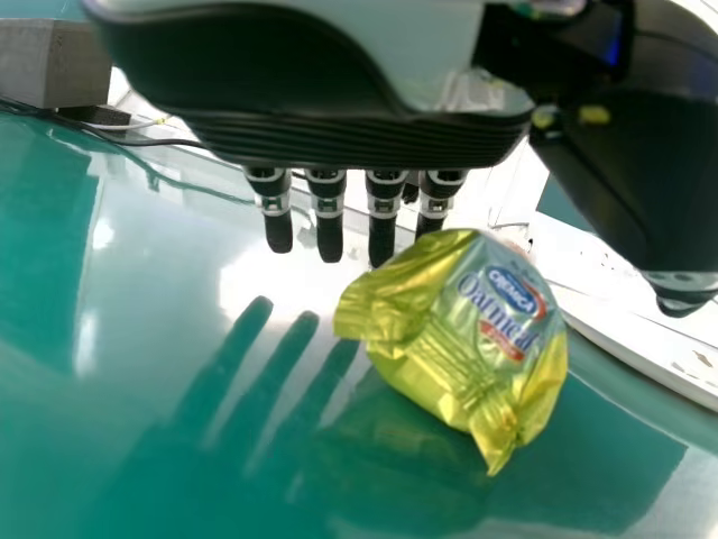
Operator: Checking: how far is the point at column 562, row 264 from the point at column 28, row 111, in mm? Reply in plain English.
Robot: The straight-line distance between the point at column 562, row 264 and the point at column 28, row 111 is 714 millimeters.
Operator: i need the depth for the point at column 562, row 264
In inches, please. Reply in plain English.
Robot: The point at column 562, row 264 appears at a camera distance of 22.2 inches.
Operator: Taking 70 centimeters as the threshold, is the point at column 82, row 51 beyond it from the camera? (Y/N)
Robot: N
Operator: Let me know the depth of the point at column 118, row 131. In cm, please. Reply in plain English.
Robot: The camera is separated from the point at column 118, row 131 by 47.1 centimeters.
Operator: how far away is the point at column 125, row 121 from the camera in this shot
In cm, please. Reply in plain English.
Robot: Relative to the camera, the point at column 125, row 121 sits at a depth of 51.5 centimeters.
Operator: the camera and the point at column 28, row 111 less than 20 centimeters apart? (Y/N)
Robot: N
